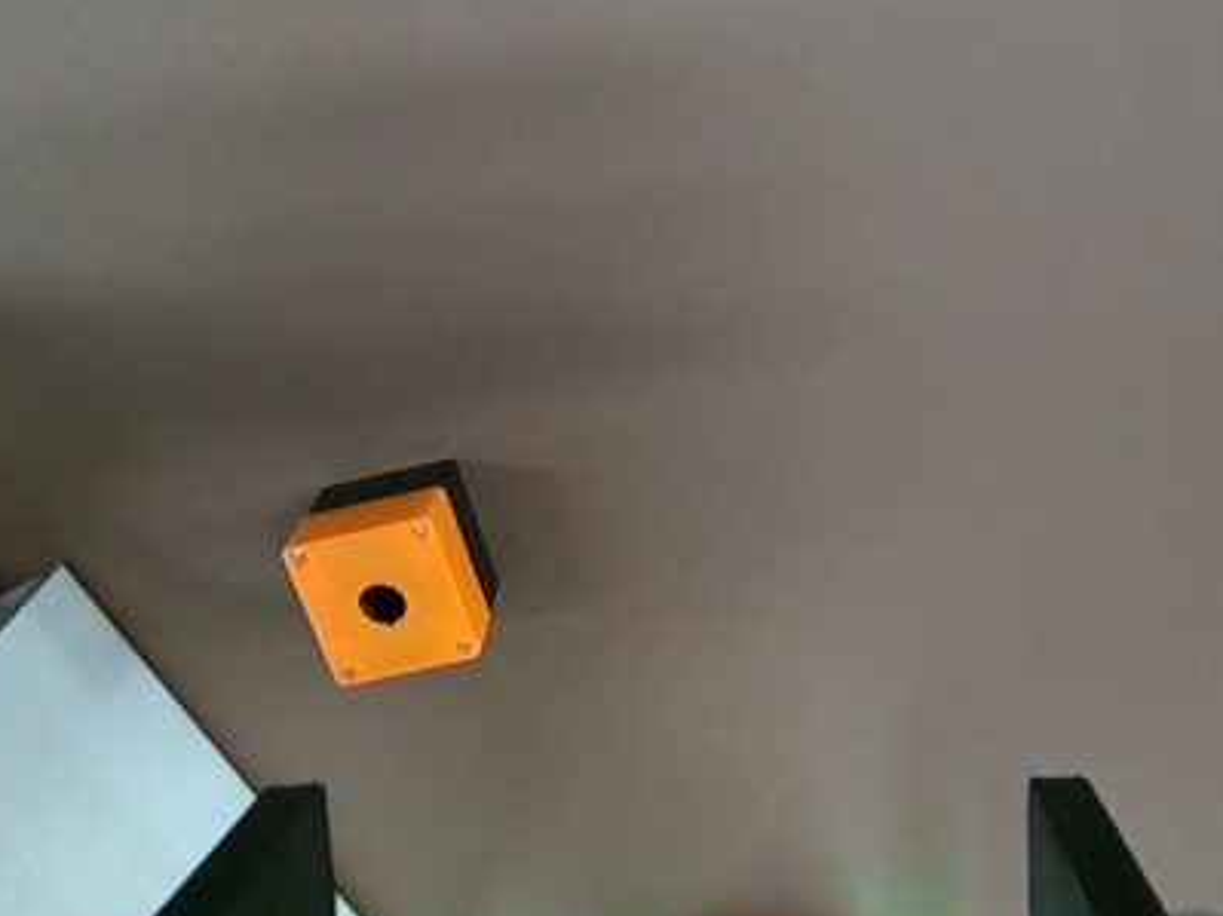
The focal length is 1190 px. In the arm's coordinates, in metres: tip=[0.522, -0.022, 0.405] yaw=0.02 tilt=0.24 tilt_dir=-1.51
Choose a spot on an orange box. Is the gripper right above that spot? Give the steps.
Orange box: pixel (387, 559)
Where the gripper would land: (714, 187)
Error right in the image ~ -0.152 m
Error up in the image ~ -0.156 m
Image right, in the arm's axes = (cos(yaw), sin(yaw)) = (cos(0.02), sin(0.02)) = (1.000, 0.020)
Image up, in the arm's axes = (-sin(yaw), cos(yaw)) = (-0.020, 1.000)
Move = error right * image right + error up * image up = -0.152 * (1.000, 0.020) + (-0.156) * (-0.020, 1.000) = (-0.149, -0.159) m
New position = tip + move = (0.522, -0.022) + (-0.149, -0.159) = (0.373, -0.181) m
Distance to move = sqrt((-0.149)**2 + (-0.159)**2) = 0.218 m
Lined up (within 0.02 m)? 0.218 >= 0.02, so no
